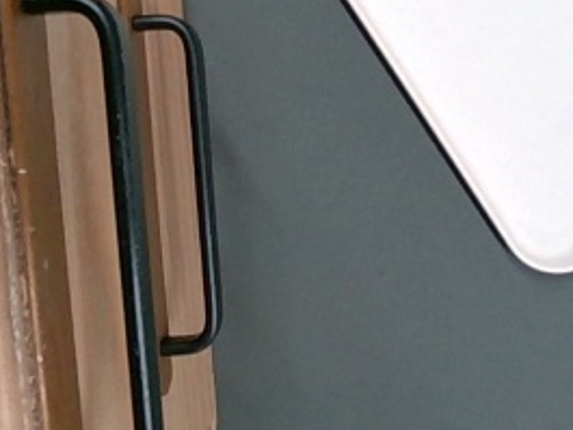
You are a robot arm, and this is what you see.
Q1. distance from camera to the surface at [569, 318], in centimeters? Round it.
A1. Estimated at 53 centimeters.

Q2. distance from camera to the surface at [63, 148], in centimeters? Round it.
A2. Estimated at 29 centimeters.

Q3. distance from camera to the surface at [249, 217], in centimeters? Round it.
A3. Estimated at 54 centimeters.

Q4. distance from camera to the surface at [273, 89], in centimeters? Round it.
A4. Estimated at 52 centimeters.

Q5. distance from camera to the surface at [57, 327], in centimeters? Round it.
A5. Estimated at 27 centimeters.

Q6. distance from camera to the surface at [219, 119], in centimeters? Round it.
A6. Estimated at 53 centimeters.

